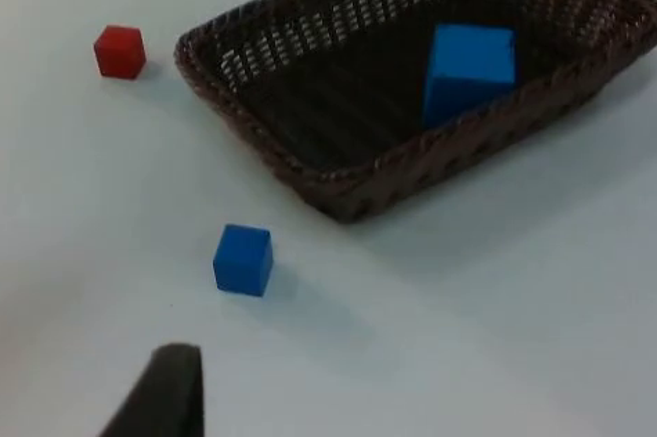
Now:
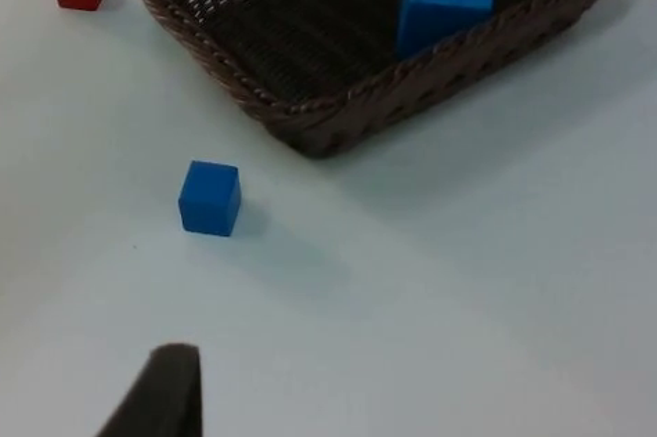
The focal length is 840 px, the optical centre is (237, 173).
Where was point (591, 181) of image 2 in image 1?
[614, 249]
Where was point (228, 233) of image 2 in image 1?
[261, 293]
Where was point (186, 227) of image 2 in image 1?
[219, 287]
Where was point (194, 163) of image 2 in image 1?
[228, 227]
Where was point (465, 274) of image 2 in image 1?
[491, 338]
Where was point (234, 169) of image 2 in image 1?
[266, 232]
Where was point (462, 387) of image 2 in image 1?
out of view
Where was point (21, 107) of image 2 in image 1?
[64, 171]
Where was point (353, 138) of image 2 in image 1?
[381, 205]
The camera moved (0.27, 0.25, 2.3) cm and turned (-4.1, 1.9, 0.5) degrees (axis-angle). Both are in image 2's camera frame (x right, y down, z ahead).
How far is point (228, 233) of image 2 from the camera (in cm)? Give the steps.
Match in image 1: (261, 293)
Lens distortion: small
With the camera's turn undone = (261, 293) rotated by (4.1, -1.9, -0.5) degrees = (234, 232)
Parallax in x = 234 − 228 = 6 px, too small to triangulate
Estimated depth ≈ 48.1 cm
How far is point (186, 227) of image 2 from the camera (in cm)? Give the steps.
Match in image 1: (219, 287)
Lens distortion: small
With the camera's turn undone = (219, 287) rotated by (4.1, -1.9, -0.5) degrees = (192, 227)
Parallax in x = 192 − 186 = 6 px, too small to triangulate
Estimated depth ≈ 48.5 cm
